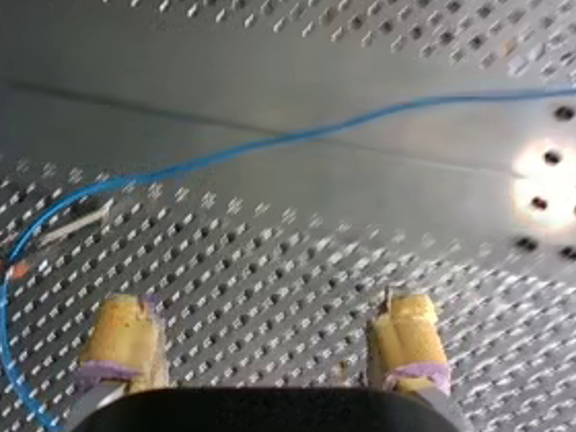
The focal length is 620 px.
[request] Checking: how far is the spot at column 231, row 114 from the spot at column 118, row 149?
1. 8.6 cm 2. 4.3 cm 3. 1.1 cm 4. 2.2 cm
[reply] 1.
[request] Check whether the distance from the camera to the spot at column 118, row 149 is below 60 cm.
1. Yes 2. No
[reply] 1.
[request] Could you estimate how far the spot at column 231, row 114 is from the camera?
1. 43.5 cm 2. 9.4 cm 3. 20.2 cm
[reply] 1.
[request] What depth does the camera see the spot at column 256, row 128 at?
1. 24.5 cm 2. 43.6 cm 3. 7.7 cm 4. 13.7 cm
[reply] 2.
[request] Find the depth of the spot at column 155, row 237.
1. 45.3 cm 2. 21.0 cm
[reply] 1.
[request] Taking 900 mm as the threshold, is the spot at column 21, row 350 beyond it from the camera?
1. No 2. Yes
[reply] 1.
